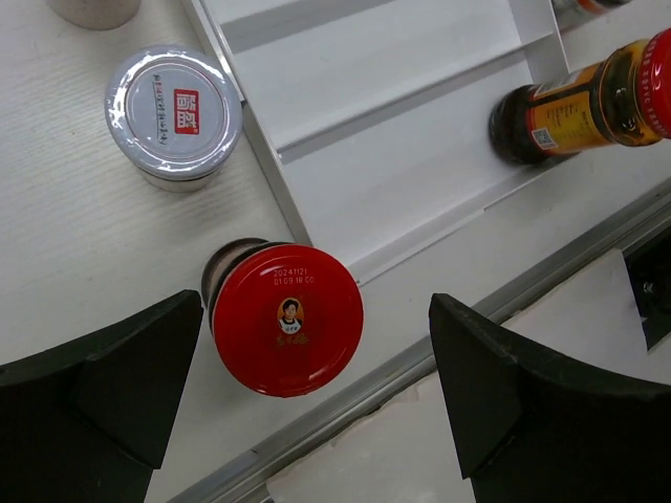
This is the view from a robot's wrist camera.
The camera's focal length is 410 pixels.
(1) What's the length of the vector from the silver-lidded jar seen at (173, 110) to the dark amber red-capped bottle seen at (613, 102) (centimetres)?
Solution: 25.8 centimetres
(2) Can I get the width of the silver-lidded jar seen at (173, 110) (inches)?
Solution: 2.3 inches
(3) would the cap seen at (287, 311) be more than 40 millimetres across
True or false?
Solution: true
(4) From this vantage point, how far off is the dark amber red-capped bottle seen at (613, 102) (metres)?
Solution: 0.253 metres
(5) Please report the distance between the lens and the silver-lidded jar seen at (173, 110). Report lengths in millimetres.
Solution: 188 millimetres
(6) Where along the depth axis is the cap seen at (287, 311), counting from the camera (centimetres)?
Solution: 17.0 centimetres
